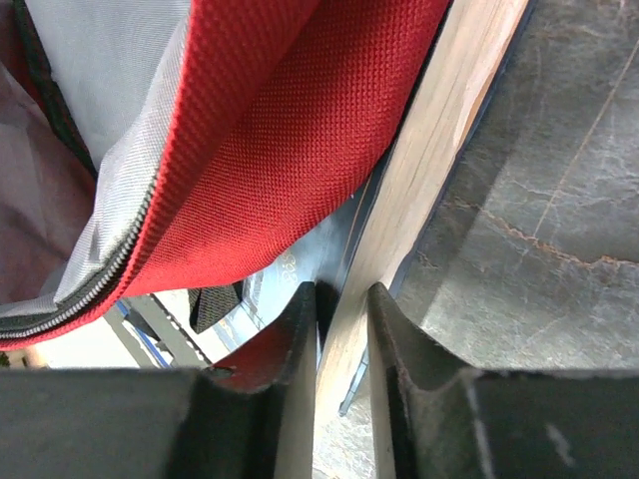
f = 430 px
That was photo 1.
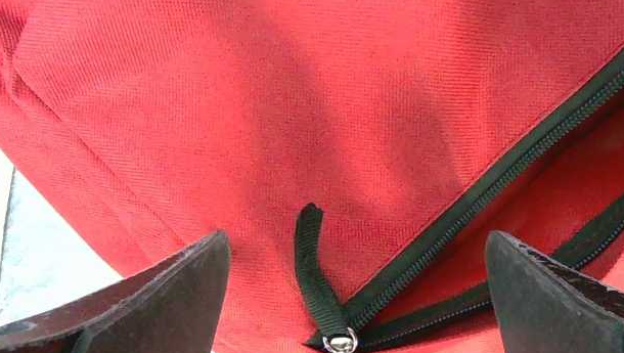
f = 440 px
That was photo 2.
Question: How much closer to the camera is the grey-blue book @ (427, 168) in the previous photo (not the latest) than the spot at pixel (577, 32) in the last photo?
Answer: 2.3 cm

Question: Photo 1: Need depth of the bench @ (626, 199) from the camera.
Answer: 9.8 cm

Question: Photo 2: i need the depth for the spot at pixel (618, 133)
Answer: 16.1 cm

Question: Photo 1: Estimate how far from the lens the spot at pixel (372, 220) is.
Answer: 11.4 cm

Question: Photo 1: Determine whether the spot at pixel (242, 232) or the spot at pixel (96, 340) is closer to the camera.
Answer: The spot at pixel (242, 232)

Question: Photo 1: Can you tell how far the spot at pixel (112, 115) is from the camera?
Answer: 19.9 cm

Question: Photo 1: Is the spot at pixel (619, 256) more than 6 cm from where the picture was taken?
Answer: Yes

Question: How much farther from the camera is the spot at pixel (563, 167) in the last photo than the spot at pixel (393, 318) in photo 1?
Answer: 6.4 cm

